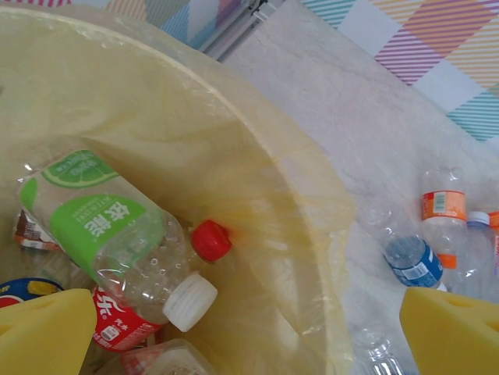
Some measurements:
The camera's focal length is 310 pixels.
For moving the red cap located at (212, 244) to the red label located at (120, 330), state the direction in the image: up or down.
down
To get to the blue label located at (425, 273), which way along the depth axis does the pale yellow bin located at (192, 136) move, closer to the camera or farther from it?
farther
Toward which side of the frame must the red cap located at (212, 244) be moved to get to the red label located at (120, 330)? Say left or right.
left
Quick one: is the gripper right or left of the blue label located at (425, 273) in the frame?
left
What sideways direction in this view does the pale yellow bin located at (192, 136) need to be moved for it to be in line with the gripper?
right
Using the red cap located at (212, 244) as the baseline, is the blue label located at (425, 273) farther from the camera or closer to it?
farther
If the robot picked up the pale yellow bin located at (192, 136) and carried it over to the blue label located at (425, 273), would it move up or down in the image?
down
